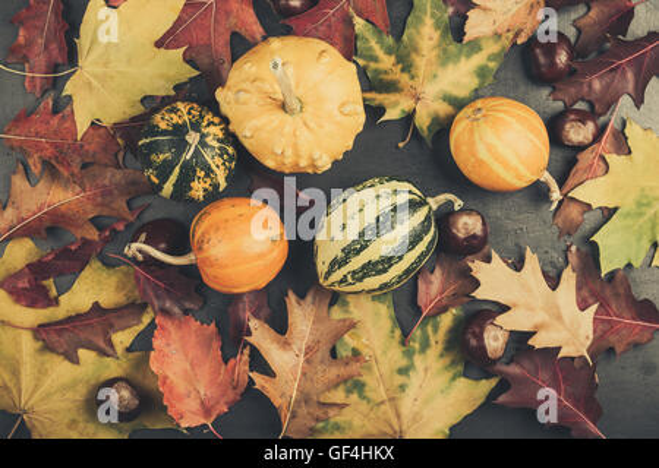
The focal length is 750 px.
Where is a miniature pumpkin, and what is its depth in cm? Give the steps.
Pixel: (230, 246)
Edge pixels: (126, 253), (287, 242)
Size in pixels = sqrt((287 - 126)^2 + (253 - 242)^2) = 161 px
Actual size: about 9.4 cm
Distance = focal length * actual size / size in pixels = 750 * 9.4 / 161 = 43.8 cm
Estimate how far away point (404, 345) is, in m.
0.463
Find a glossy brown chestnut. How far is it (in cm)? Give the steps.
Pixel: (551, 59)
Edge pixels: (536, 78), (566, 35)
Size in pixels = sqrt((566 - 536)^2 + (78 - 35)^2) = 52 px
Actual size: about 3.2 cm
Distance = focal length * actual size / size in pixels = 750 * 3.2 / 52 = 46.2 cm
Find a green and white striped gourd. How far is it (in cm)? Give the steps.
Pixel: (377, 236)
Edge pixels: (318, 275), (448, 193)
Size in pixels = sqrt((448 - 318)^2 + (275 - 193)^2) = 154 px
Actual size: about 8.9 cm
Distance = focal length * actual size / size in pixels = 750 * 8.9 / 154 = 43.3 cm
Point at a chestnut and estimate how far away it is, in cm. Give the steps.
Pixel: (483, 338)
Edge pixels: (483, 309), (485, 366)
Size in pixels = sqrt((485 - 483)^2 + (366 - 309)^2) = 57 px
Actual size: about 3.5 cm
Distance = focal length * actual size / size in pixels = 750 * 3.5 / 57 = 46.1 cm
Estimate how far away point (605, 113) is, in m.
0.479
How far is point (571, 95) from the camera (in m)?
0.476
